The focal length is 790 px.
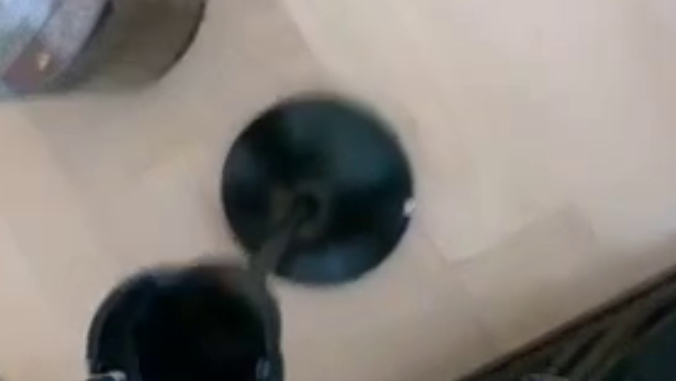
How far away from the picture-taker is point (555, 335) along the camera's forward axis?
11.45 inches

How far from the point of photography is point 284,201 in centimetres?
29.0

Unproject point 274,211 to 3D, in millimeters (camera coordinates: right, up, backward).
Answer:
(-24, -8, -292)

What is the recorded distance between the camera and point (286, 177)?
289 mm

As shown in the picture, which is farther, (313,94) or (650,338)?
(313,94)

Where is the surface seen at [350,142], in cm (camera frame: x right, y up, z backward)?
(0.3, 1.6, -28.3)

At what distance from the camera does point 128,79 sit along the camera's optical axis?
10.17 inches

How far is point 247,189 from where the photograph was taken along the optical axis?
0.292 m

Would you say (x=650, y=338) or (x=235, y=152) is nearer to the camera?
(x=650, y=338)

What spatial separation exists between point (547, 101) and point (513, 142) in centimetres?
1.7

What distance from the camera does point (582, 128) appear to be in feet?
0.915

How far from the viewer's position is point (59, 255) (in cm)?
31.5

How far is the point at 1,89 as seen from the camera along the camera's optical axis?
0.214 m

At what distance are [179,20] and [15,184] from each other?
0.107 metres

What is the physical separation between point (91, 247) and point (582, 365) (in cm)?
18.8

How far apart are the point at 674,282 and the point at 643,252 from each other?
1.6cm

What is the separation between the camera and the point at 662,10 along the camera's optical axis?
27.0cm

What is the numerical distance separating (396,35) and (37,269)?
0.564ft

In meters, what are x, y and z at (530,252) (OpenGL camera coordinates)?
(0.066, -0.023, -0.287)

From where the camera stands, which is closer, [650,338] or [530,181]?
[650,338]
